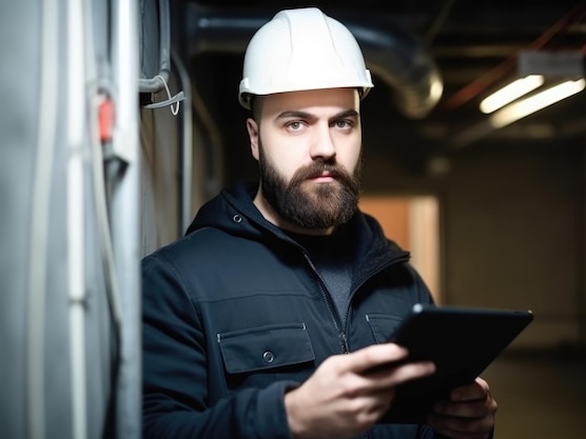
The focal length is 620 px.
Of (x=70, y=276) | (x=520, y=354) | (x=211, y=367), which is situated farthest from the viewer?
(x=520, y=354)

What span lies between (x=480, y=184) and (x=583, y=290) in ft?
5.32

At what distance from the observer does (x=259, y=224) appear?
135cm

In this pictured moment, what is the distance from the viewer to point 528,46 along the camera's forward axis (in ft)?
12.1

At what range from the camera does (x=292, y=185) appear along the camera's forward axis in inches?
52.4

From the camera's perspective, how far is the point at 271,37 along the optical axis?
141 centimetres

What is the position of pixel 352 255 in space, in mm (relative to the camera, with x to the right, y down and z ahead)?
(138, 83, 1450)

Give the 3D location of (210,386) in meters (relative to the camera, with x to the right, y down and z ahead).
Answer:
(-0.16, 0.32, 1.20)

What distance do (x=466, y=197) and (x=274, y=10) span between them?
190 inches

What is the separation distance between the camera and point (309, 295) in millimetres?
1305

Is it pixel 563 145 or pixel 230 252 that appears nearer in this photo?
pixel 230 252

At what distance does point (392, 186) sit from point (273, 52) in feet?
17.7

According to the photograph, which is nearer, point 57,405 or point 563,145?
point 57,405

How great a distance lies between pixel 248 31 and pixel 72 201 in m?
1.83

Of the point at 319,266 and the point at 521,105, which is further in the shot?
the point at 521,105

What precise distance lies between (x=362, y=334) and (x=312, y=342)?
4.9 inches

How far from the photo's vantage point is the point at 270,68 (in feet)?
4.49

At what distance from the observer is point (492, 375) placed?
592cm

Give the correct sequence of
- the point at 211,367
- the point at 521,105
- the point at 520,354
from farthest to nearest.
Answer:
the point at 520,354 > the point at 521,105 > the point at 211,367

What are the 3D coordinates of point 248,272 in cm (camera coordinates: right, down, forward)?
(-9, 11, 130)

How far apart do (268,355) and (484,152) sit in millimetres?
6123

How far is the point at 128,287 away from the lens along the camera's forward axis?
88 centimetres

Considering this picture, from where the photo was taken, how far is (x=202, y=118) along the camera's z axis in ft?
11.0
